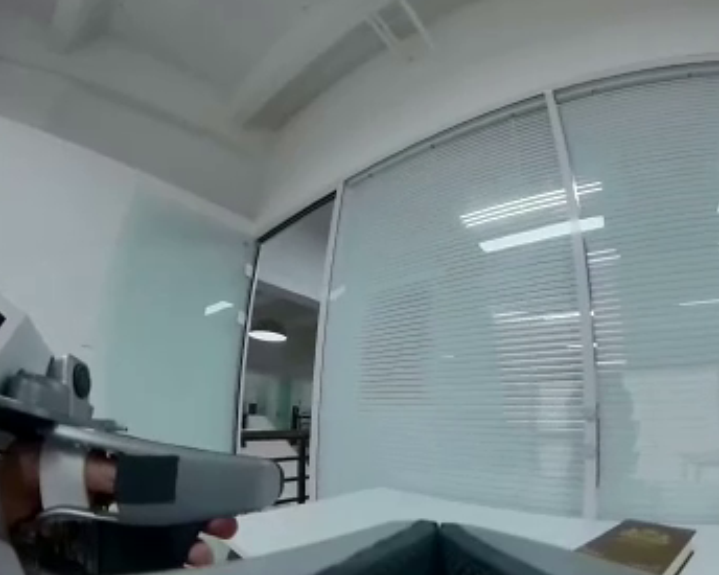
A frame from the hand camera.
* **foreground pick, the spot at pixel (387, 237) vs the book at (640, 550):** The book at (640, 550)
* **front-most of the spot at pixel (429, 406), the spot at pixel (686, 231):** The spot at pixel (686, 231)
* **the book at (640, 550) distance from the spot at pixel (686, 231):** 32.7 inches
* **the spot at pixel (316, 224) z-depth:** 81.8 inches
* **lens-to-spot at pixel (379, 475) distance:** 39.7 inches
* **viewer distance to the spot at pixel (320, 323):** 59.6 inches
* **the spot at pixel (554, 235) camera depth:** 34.4 inches
